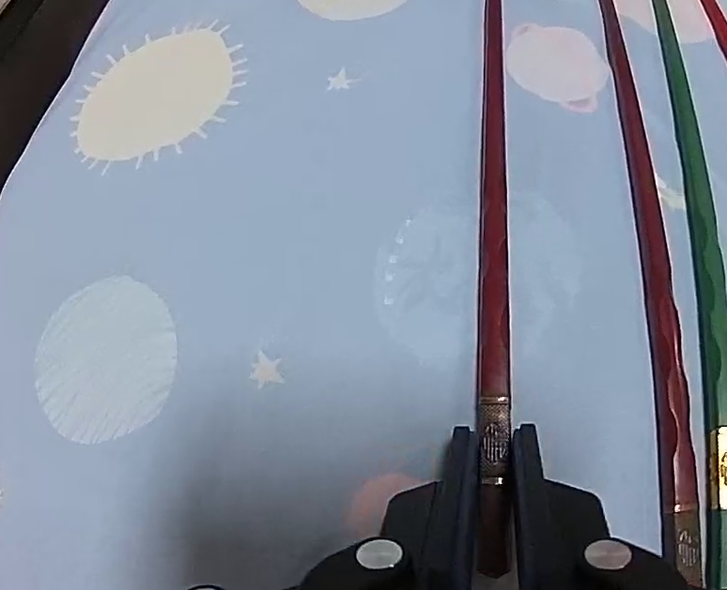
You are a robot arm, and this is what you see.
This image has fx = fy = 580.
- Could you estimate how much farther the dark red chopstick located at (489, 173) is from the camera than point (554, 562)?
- 3in.
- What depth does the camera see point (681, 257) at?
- 5in.
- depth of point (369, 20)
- 7in.
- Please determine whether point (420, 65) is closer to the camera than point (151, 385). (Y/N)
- N.
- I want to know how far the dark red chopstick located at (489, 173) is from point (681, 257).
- 2in.
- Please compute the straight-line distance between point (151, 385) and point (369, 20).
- 5in.
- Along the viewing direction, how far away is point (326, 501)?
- 5in.
